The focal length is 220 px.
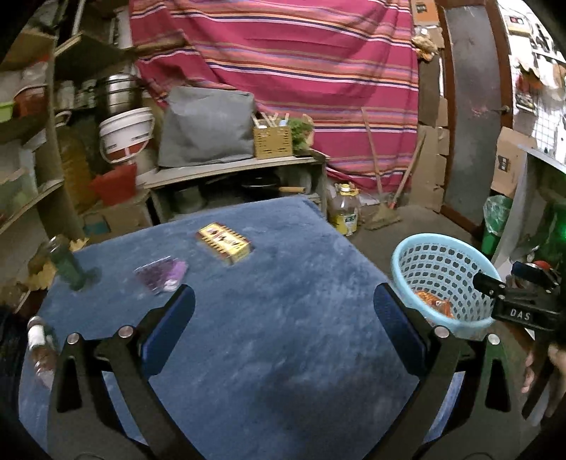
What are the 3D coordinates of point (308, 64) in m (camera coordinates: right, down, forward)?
(0.145, -0.931, 1.007)

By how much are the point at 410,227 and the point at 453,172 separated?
0.604 m

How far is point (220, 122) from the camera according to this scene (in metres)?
0.798

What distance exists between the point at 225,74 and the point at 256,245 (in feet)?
3.385

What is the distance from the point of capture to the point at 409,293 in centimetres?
27.2

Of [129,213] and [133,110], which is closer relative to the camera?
[129,213]

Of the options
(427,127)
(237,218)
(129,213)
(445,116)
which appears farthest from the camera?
(427,127)

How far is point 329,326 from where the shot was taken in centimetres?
25.4

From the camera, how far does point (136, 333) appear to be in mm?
63

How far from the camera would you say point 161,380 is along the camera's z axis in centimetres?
18.5

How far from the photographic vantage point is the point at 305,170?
0.952 meters

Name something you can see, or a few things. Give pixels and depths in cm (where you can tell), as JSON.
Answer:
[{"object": "dark green bottle", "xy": [67, 264]}, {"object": "purple wrapper", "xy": [163, 274], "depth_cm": 35.4}, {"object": "small white-capped bottle", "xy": [38, 345]}, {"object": "yellow patterned box", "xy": [224, 242], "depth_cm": 40.8}, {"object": "striped cloth", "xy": [301, 71], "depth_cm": 102.0}]

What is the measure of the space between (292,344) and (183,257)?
0.917 ft

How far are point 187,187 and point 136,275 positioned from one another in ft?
2.071

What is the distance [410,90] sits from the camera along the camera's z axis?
1194 mm

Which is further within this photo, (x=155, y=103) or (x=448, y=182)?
(x=448, y=182)

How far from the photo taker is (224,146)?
85.3 centimetres

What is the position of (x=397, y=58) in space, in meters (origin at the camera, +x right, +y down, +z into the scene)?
(0.820, -1.202, 1.061)
